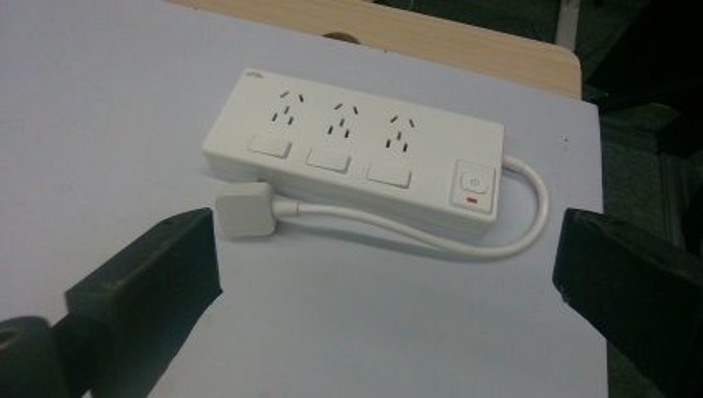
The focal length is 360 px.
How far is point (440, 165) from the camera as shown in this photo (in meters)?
0.26

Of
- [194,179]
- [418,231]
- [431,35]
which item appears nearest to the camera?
[418,231]

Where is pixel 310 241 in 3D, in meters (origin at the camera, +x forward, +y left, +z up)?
(0.254, 0.028, -0.030)

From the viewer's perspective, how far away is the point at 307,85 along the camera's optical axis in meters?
0.29

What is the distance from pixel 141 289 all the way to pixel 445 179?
8.44 inches

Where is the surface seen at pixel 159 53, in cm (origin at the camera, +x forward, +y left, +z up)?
(33.6, 17.9, 13.6)

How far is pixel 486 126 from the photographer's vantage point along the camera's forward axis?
272mm

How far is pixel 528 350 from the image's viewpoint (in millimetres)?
224

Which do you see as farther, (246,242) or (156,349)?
(246,242)

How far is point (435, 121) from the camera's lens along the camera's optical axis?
0.27 meters

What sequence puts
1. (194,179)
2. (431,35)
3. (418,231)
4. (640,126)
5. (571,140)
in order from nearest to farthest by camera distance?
(418,231)
(194,179)
(571,140)
(431,35)
(640,126)

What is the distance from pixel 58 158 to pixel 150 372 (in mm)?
292

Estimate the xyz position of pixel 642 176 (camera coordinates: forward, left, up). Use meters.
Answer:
(1.022, -0.834, 0.062)

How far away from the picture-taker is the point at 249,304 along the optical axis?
9.17 inches

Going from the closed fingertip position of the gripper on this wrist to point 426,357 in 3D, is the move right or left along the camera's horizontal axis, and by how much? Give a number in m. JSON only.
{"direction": "right", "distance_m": 0.038}

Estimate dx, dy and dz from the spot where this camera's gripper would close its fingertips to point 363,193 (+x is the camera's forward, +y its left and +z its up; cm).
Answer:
(13.6, 0.0, 1.0)

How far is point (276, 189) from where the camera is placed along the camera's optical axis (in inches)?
10.58

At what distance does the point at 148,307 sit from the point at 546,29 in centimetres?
154.5

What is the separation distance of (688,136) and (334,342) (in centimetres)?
125.8

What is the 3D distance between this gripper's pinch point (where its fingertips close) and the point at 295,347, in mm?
145

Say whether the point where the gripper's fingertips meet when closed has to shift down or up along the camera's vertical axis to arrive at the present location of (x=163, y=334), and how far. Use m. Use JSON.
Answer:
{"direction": "down", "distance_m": 0.021}

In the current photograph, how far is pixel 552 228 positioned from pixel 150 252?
0.27m

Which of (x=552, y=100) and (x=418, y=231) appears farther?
(x=552, y=100)

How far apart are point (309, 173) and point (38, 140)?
0.23 meters

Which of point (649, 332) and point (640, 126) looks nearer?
point (649, 332)

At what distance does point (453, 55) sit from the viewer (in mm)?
375

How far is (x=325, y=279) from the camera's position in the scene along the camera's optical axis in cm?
24.2
